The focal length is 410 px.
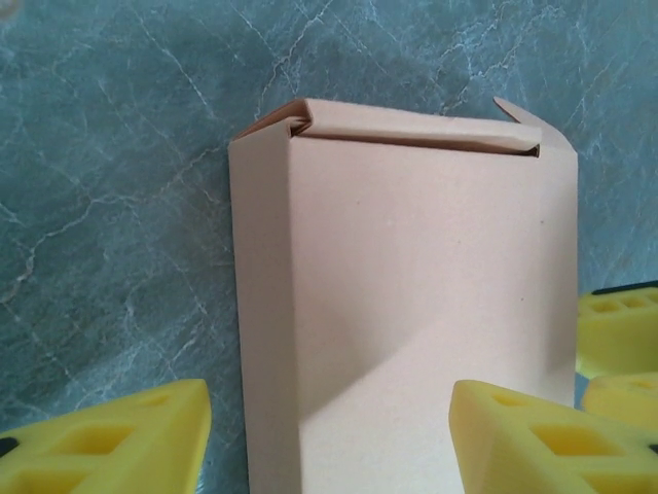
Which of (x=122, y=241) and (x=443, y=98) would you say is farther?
(x=443, y=98)

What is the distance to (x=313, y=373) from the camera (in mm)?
97

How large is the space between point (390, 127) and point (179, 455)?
3.43 inches

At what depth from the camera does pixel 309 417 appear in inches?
3.82

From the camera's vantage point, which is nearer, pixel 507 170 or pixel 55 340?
pixel 55 340

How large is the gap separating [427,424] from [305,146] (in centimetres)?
8.6

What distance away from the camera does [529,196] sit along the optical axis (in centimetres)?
14.0

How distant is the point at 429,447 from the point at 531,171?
9.7cm

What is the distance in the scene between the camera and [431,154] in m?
0.113

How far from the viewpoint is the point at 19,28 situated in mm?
91

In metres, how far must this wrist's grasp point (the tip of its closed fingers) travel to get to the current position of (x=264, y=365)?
0.025

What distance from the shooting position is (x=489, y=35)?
193 mm

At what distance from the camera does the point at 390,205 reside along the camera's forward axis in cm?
10.6

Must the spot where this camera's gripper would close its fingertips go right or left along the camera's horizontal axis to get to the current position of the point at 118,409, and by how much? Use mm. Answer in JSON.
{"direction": "left", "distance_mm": 39}

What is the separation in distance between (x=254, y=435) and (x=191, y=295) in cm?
4.7

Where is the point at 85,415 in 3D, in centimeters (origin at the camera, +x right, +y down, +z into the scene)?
(-4.3, 3.0, 7.2)

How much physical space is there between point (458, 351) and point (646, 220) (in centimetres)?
30.2

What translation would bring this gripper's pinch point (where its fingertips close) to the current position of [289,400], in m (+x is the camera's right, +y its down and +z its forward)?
(-0.010, 0.003, 0.005)

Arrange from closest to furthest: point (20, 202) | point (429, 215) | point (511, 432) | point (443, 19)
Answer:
point (511, 432), point (20, 202), point (429, 215), point (443, 19)

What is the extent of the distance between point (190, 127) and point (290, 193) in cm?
4.4

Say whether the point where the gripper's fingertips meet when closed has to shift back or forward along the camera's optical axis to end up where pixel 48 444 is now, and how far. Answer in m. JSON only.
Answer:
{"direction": "back", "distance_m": 0.030}

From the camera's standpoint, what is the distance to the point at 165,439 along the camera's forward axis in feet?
0.231

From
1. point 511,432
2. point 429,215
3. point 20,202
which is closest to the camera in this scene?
point 511,432

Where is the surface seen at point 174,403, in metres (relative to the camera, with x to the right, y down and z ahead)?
(-0.029, 0.030, 0.077)

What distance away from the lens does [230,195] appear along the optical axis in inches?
4.81

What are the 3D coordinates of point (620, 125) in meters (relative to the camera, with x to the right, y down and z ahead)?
(0.211, -0.087, 0.285)

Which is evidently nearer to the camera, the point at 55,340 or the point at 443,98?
the point at 55,340
